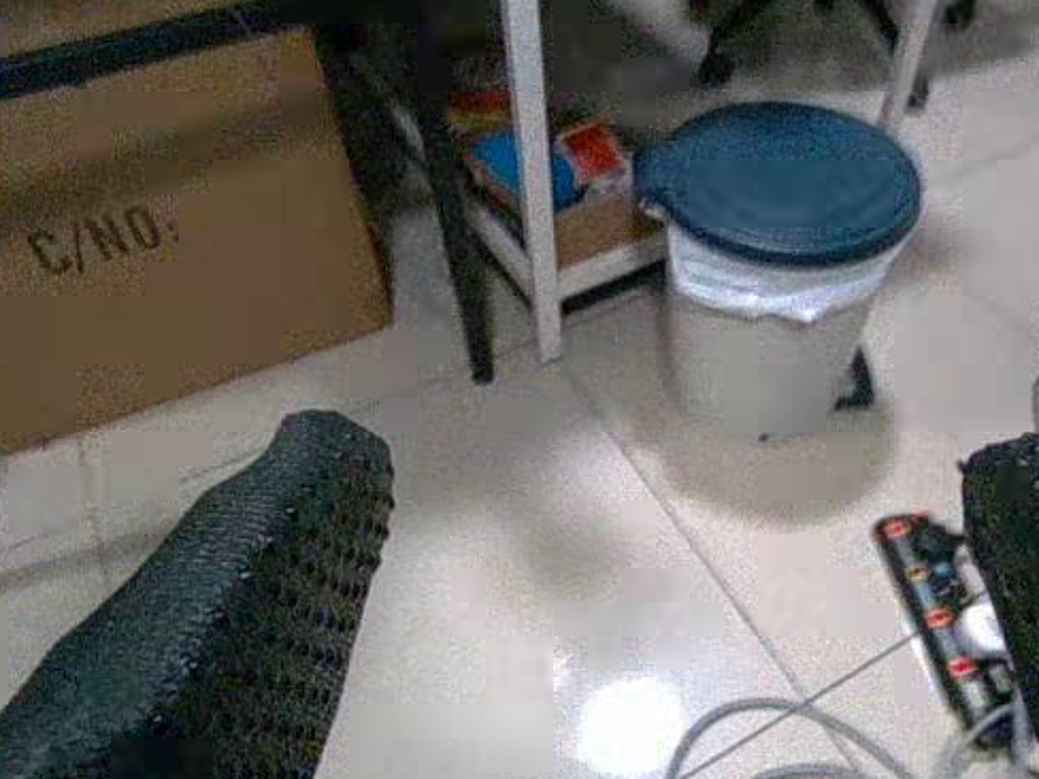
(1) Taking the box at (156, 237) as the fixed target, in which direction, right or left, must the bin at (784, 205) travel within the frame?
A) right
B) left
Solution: B) left
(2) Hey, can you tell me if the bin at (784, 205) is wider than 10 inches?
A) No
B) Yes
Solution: A) No
